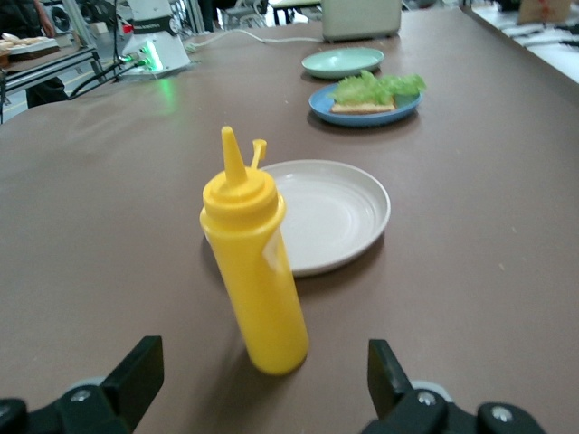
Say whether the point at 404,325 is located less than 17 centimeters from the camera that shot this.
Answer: No.
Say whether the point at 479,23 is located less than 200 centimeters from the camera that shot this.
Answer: Yes.
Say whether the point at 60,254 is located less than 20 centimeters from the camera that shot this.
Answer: No.
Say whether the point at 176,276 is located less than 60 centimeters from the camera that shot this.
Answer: Yes.
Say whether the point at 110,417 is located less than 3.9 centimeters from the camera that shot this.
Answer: No.
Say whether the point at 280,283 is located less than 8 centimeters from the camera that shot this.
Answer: No.
